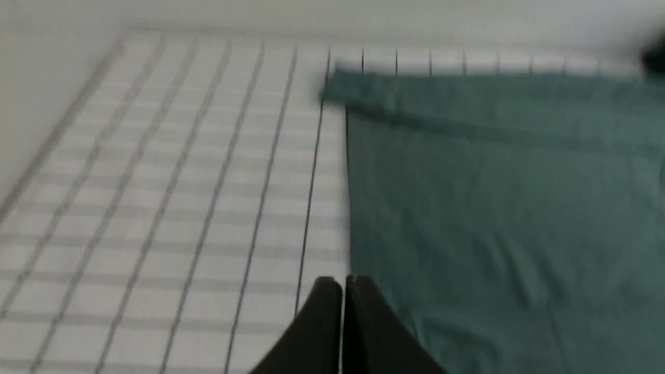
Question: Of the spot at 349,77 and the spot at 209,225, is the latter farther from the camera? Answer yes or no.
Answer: No.

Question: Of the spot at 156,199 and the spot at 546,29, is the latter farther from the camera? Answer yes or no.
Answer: Yes.

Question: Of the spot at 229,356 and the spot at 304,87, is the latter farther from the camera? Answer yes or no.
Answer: Yes.

